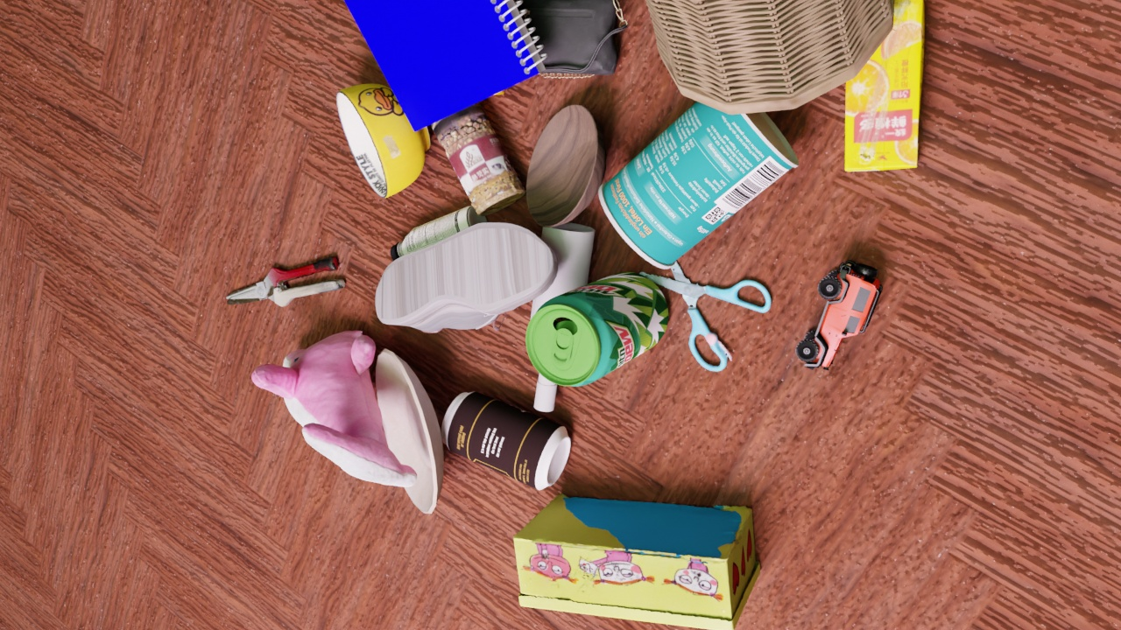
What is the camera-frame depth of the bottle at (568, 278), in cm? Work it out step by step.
Opposite edges: (570, 223), (544, 412)
True size across the line of sight ≈ 19.6 cm
Size in the image = sqrt((570 - 544)^2 + (412 - 223)^2) = 191 px
Focal length ≈ 800 px
Depth = focal length * true size / size in the image = 800 * 19.6 / 191 = 82.1 cm
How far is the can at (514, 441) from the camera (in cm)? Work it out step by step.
Opposite edges: (446, 412), (565, 465)
True size across the line of sight ≈ 14.1 cm
Size in the image = sqrt((565 - 446)^2 + (465 - 412)^2) = 130 px
Depth = focal length * true size / size in the image = 800 * 14.1 / 130 = 86.8 cm
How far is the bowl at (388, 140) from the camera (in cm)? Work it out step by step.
Opposite edges: (349, 86), (404, 189)
True size across the line of sight ≈ 12.3 cm
Size in the image = sqrt((404 - 349)^2 + (189 - 86)^2) = 117 px
Depth = focal length * true size / size in the image = 800 * 12.3 / 117 = 84.1 cm
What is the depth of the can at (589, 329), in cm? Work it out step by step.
Opposite edges: (530, 361), (664, 294)
True size across the line of sight ≈ 14.0 cm
Size in the image = sqrt((664 - 530)^2 + (361 - 294)^2) = 150 px
Depth = focal length * true size / size in the image = 800 * 14.0 / 150 = 74.7 cm
